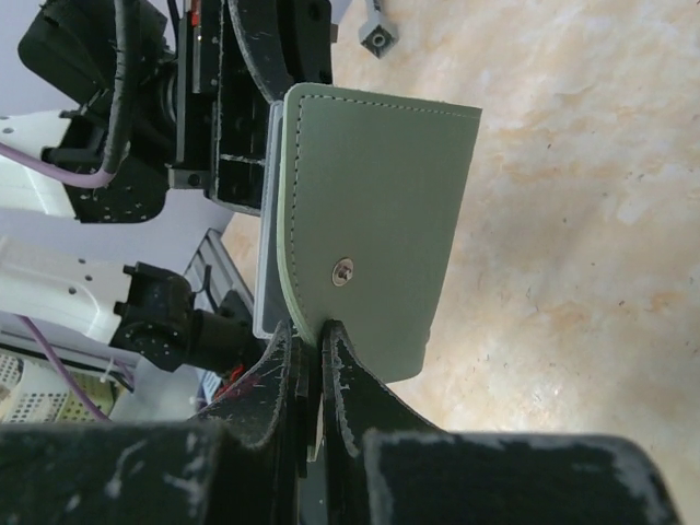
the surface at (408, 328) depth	17 centimeters
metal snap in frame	yes
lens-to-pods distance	no pods in this image
